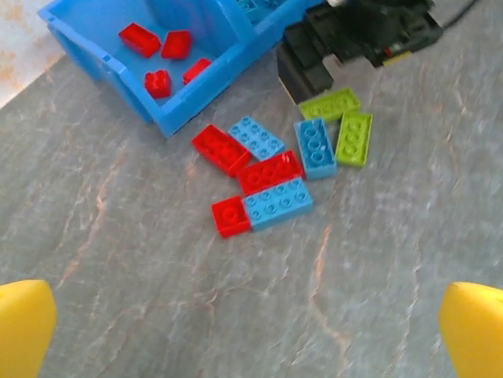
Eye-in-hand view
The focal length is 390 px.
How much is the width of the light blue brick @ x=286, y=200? 0.035 metres
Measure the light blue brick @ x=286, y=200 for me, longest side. 0.064 metres
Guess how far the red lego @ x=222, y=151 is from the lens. 0.434 metres
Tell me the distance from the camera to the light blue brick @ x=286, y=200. 0.384 metres
